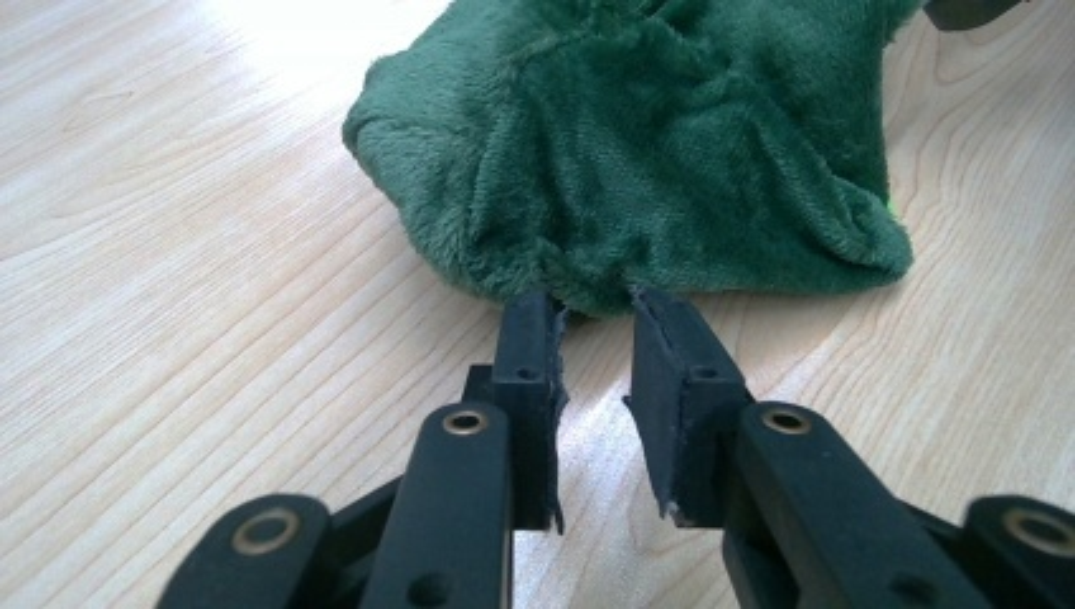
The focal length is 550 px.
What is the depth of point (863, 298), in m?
0.153
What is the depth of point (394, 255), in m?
0.179
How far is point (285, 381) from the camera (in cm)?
15.8
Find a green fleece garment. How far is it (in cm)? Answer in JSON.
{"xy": [609, 145], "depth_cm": 13.0}
